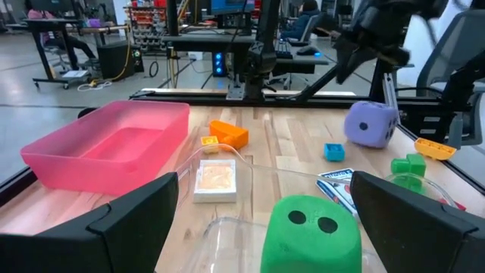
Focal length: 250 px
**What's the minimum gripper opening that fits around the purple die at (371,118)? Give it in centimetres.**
about 9.4 cm

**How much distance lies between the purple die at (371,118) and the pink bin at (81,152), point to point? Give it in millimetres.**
about 583 mm

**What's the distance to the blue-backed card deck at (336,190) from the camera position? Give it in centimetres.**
about 36.4 cm

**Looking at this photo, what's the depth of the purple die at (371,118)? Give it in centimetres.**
about 50.0 cm

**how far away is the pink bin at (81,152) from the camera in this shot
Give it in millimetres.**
about 476 mm

